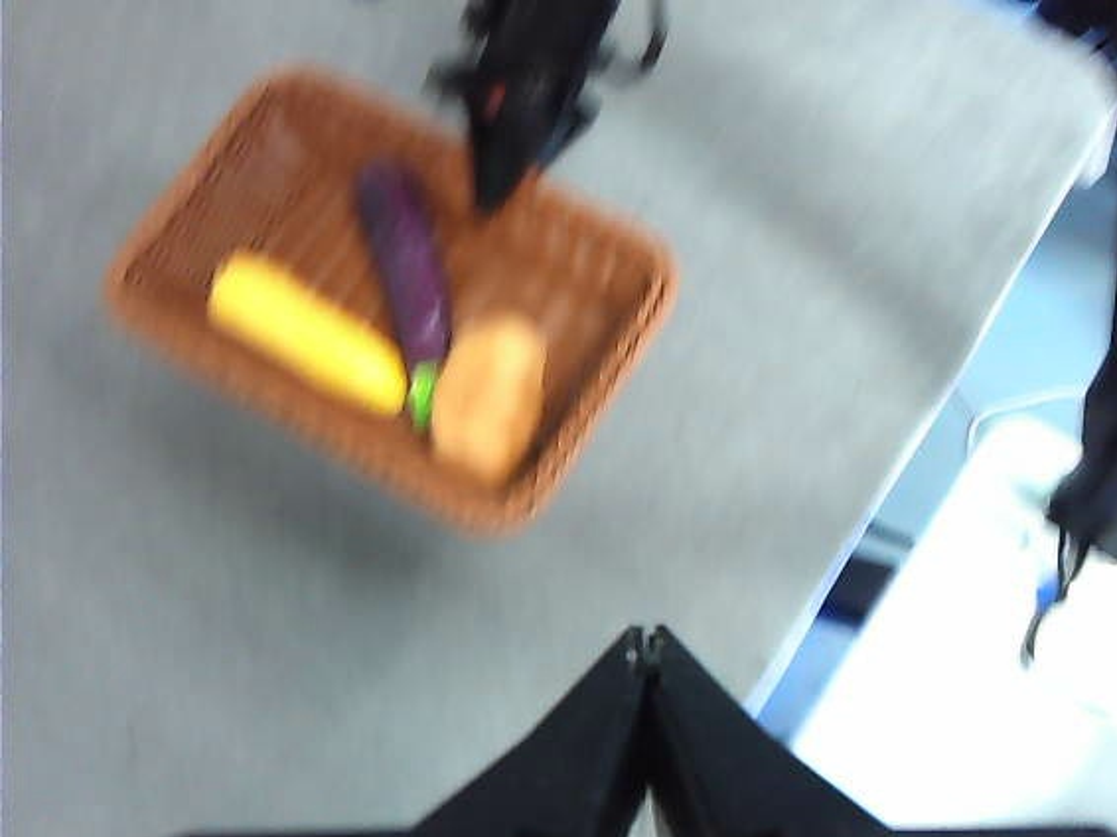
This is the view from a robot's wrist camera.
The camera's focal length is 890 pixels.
[request] What does the yellow corn cob at pixel 261,304 measure lengthwise (centimetres)?
[reply] 12.8cm
[request] What would you say the width of the yellow corn cob at pixel 261,304 is (centimetres)?
[reply] 4.8cm
[request] Estimate depth: the basket. I need it in centimetres.
[reply] 57.3cm
